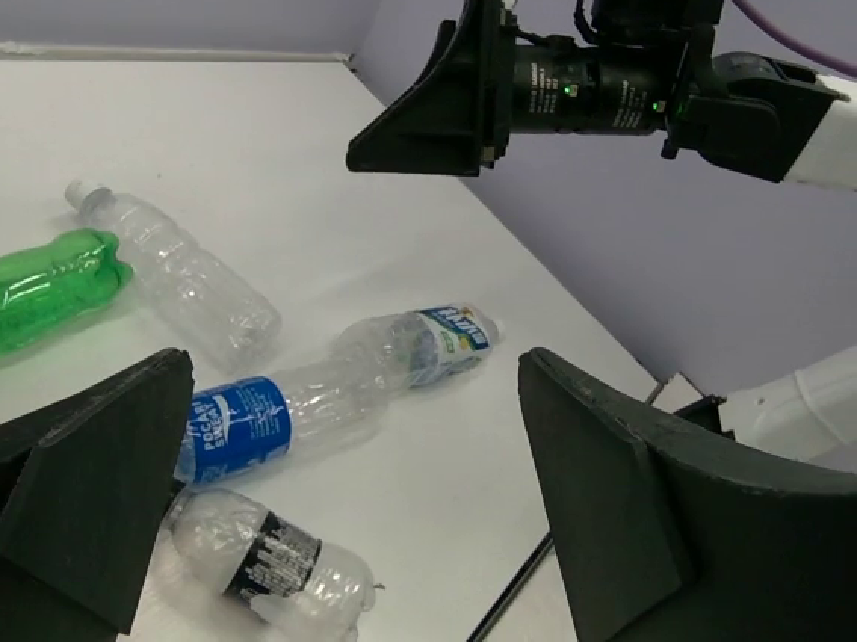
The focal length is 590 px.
Based on the image, is the blue label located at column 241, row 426 more than 3 cm across?
yep
Imagine sliding the bottle located at column 5, row 302 to where the blue label located at column 241, row 426 is: how far left/right, up/down and forward/back does it go, by the camera's axes? (Unit: cm)
right 15.7 cm, down 8.3 cm, forward 0.4 cm
